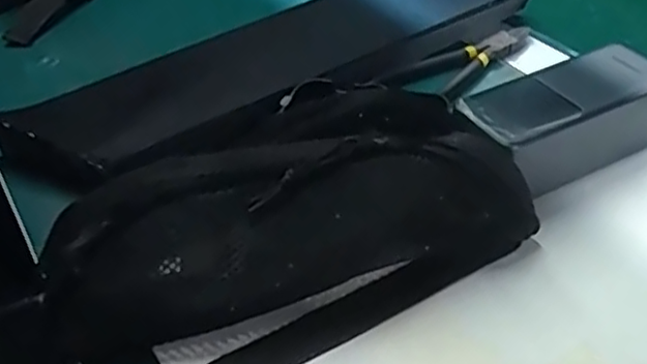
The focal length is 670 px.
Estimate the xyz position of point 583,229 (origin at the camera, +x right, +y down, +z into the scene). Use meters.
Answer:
(0.146, 0.026, 0.369)

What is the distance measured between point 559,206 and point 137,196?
0.234 meters

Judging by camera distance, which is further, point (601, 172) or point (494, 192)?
point (601, 172)

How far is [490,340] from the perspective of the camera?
1.055 ft

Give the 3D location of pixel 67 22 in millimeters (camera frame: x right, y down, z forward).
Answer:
(-236, -147, 638)

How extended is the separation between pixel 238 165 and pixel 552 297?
0.178 m

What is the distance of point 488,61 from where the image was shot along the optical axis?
49.6 cm

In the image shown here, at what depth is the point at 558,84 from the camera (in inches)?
15.11

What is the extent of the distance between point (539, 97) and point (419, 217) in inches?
3.97

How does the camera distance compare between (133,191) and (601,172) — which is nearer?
(133,191)

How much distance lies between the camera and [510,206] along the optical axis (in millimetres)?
357

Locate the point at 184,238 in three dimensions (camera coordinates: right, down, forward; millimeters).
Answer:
(-70, 29, 345)

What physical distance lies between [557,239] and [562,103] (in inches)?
2.97

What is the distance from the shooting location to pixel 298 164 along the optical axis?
36.0 centimetres

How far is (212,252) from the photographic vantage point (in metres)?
0.345

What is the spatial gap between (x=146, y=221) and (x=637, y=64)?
29.2 centimetres

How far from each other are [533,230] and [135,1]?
49.5 cm

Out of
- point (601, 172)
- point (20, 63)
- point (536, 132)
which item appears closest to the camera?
point (536, 132)

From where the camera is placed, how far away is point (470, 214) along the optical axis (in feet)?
1.170

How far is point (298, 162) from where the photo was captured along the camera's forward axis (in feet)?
1.181

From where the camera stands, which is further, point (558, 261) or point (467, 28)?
point (467, 28)

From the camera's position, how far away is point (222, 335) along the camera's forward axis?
0.346 m

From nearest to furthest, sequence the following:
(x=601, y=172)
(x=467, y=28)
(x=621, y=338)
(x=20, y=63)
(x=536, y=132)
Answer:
(x=621, y=338) < (x=536, y=132) < (x=601, y=172) < (x=467, y=28) < (x=20, y=63)
